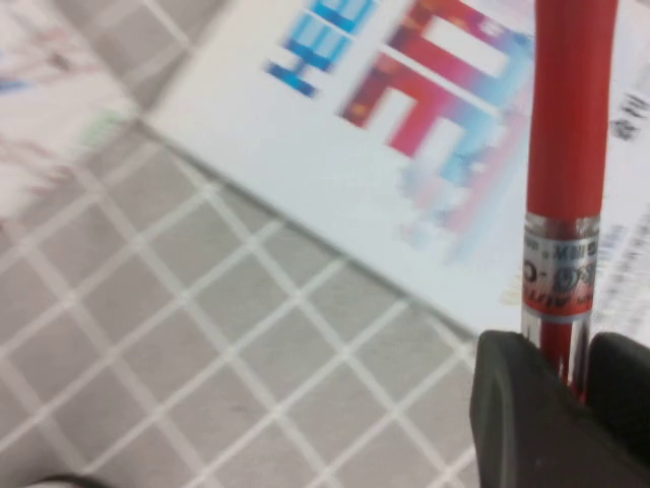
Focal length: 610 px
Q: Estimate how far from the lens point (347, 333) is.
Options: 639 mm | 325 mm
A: 325 mm
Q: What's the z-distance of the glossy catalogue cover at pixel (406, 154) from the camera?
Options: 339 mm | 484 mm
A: 339 mm
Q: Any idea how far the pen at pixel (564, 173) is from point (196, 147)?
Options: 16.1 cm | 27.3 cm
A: 27.3 cm
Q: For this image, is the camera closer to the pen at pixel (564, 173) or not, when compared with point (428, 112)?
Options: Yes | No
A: Yes
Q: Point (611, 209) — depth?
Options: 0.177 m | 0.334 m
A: 0.334 m
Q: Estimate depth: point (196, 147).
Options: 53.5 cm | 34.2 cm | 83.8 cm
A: 34.2 cm
